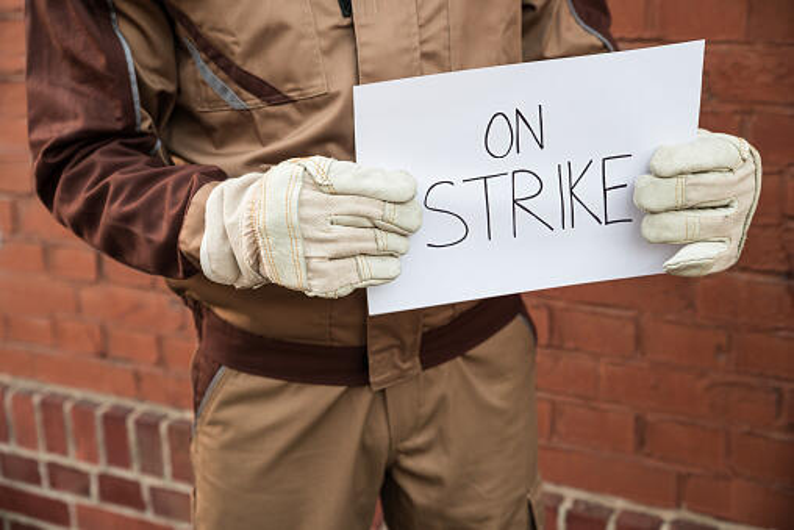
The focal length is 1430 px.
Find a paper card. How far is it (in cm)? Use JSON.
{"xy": [529, 169], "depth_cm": 122.9}
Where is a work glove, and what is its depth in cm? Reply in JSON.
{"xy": [310, 227], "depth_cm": 115.3}
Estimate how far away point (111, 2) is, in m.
1.231
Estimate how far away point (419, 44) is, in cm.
125.1
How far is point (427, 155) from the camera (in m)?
1.211
